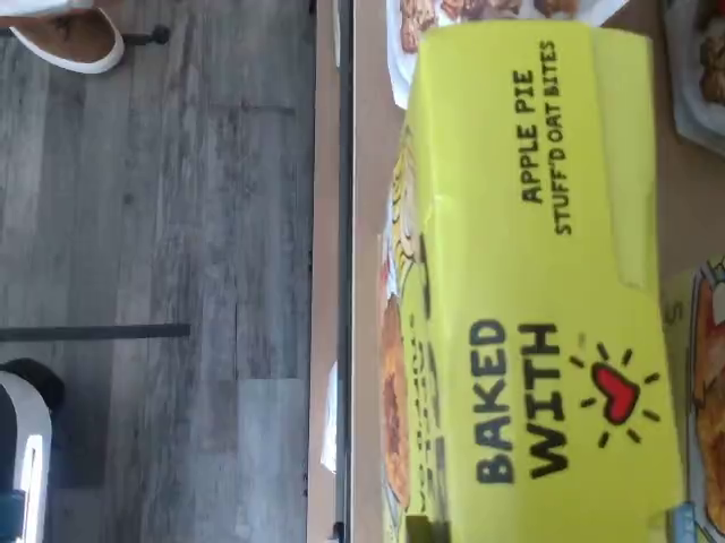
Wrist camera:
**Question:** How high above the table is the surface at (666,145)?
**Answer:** 0.0 in.

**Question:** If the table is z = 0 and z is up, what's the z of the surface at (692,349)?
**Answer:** 1.2 in.

